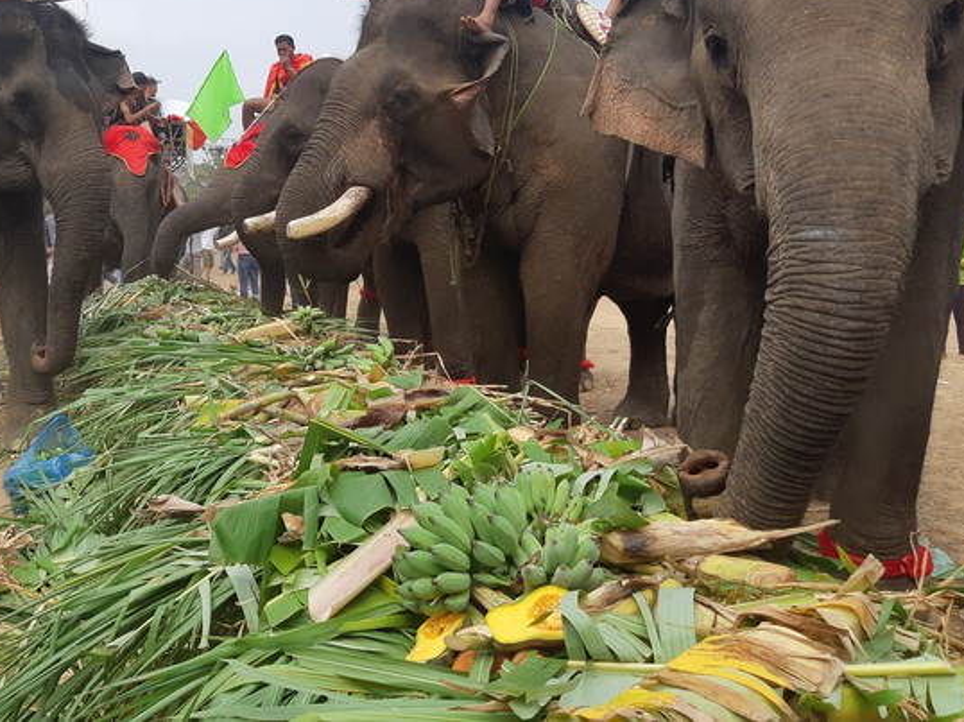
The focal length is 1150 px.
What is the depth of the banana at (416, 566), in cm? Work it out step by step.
Opposite edges: (394, 571), (444, 567)
True span ≈ 9.5 cm
Span in the image = sqrt((444 - 394)^2 + (571 - 567)^2) = 50 px
Distance = focal length * true span / span in the image = 1150 * 9.5 / 50 = 218.5 cm
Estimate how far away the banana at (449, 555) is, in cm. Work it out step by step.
Opposite edges: (430, 547), (470, 567)
True span ≈ 8.6 cm
Span in the image = sqrt((470 - 430)^2 + (567 - 547)^2) = 45 px
Distance = focal length * true span / span in the image = 1150 * 8.6 / 45 = 219.8 cm
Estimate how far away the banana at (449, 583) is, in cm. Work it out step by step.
Opposite edges: (432, 582), (471, 582)
True span ≈ 7.3 cm
Span in the image = 471 - 432 = 39 px
Distance = focal length * true span / span in the image = 1150 * 7.3 / 39 = 215.3 cm
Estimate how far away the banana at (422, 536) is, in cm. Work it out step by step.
Opposite edges: (402, 529), (433, 546)
True span ≈ 7.0 cm
Span in the image = sqrt((433 - 402)^2 + (546 - 529)^2) = 35 px
Distance = focal length * true span / span in the image = 1150 * 7.0 / 35 = 230.0 cm
